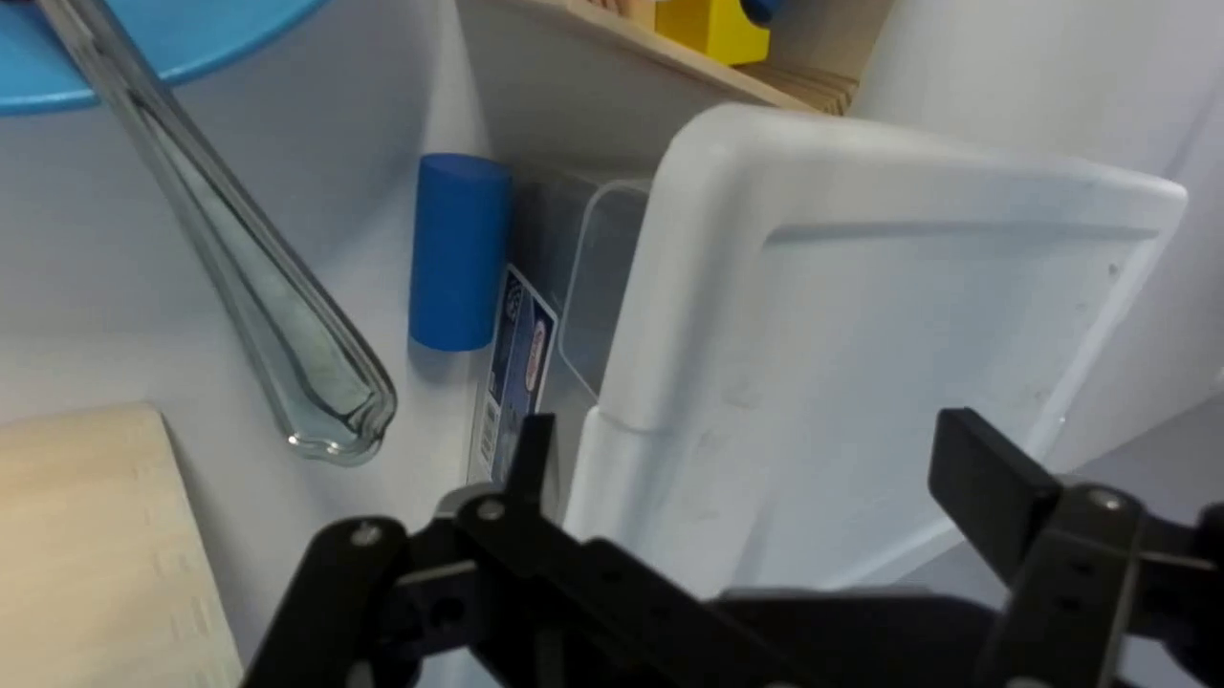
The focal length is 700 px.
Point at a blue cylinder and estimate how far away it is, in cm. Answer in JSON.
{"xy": [461, 182], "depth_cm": 22.1}
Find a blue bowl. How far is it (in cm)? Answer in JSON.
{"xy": [193, 34], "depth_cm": 13.1}
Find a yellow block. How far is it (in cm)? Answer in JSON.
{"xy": [690, 27], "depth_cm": 23.7}
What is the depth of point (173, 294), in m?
0.209
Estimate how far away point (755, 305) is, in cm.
16.3
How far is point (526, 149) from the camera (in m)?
0.256
